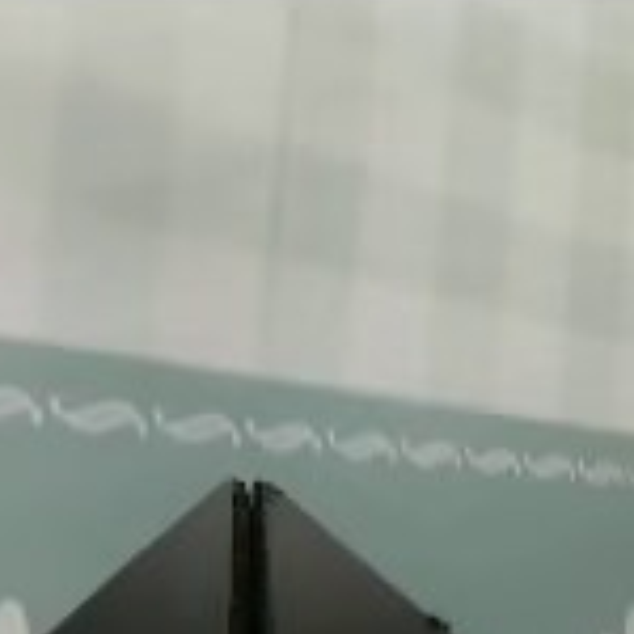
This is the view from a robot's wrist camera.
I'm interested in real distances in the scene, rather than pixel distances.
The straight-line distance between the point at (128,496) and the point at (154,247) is 8 cm.
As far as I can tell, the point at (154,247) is 31 cm from the camera.
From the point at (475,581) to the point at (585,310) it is 13 cm.
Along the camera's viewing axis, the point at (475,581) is 39 cm out.
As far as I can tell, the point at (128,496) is 30 cm from the camera.
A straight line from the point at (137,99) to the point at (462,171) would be 14 cm long.
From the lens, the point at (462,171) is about 40 cm away.
